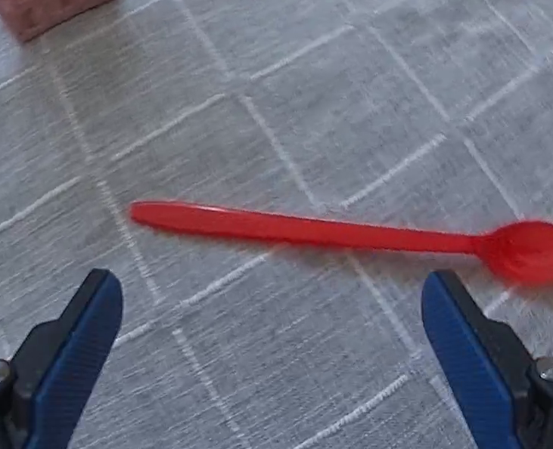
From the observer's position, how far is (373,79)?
20.0 cm

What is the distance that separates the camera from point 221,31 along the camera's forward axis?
0.683ft

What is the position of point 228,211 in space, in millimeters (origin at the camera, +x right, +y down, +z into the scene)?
(-19, -5, 182)

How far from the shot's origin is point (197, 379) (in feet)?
0.549

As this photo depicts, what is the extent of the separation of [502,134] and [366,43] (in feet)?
0.253

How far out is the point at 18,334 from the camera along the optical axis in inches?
6.68

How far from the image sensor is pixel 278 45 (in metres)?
0.205

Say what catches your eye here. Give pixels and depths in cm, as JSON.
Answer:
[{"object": "red plastic spoon", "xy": [352, 237], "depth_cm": 17.9}]

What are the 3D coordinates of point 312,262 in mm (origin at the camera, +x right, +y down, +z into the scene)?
(14, 15, 179)

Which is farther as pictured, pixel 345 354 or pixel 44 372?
pixel 345 354

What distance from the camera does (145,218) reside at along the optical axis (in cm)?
18.2

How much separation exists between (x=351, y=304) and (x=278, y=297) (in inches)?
1.09

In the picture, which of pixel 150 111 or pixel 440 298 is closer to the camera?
pixel 440 298

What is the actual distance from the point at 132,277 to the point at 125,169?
0.152ft

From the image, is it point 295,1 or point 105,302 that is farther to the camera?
point 295,1

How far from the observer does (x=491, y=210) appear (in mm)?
183

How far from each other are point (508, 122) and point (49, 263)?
0.212 metres

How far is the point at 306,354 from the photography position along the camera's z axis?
0.170 metres
